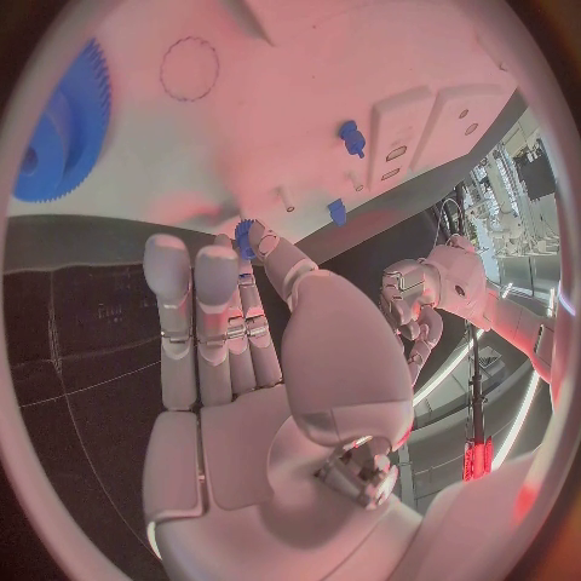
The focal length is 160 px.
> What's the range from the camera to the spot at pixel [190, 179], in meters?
0.086 m.
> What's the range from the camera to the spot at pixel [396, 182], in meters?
0.187 m.
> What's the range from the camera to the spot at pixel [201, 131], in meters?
0.061 m.
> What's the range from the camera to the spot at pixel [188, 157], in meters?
0.071 m.
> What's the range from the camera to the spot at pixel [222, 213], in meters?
0.134 m.
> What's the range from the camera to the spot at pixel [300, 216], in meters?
0.205 m.
